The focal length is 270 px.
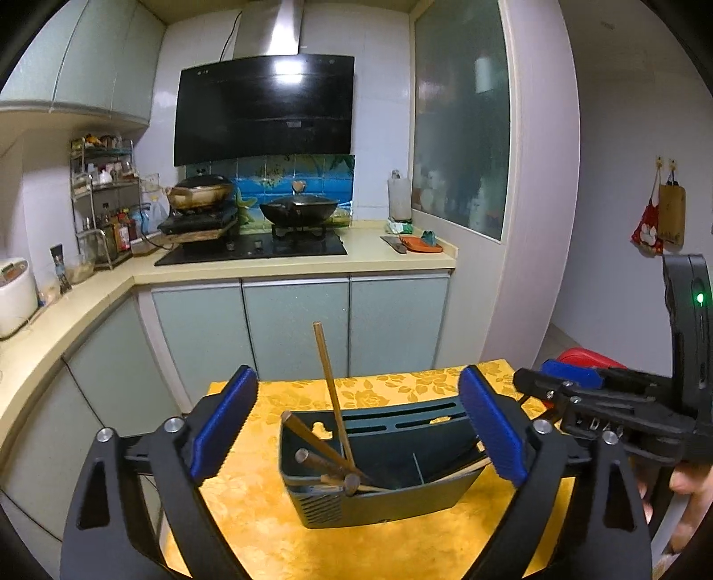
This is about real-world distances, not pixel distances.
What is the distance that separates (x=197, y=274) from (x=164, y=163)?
815 mm

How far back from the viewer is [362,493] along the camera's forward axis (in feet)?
0.715

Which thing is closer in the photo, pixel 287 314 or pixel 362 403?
pixel 362 403

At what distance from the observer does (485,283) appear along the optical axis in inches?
31.23

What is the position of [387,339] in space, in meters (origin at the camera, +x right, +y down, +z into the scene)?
(0.125, 0.167, 1.062)

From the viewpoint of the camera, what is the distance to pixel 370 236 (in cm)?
124.8

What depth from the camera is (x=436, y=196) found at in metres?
1.102

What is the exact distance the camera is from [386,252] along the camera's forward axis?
1021 millimetres

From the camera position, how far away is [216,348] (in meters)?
0.936

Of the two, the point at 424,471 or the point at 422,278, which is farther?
the point at 422,278

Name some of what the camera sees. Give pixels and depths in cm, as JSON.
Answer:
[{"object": "dark utensil holder", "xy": [388, 507], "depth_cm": 23.7}, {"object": "chopsticks", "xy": [332, 393], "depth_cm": 21.2}]

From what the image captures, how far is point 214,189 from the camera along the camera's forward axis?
2.947 feet

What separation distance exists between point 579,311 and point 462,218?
5.115ft

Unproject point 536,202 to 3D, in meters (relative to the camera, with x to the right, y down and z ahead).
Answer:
(0.519, -0.269, 0.634)

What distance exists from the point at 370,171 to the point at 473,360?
102.0 centimetres

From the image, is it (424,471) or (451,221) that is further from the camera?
(451,221)

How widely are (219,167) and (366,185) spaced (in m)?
0.766

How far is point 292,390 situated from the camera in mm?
497
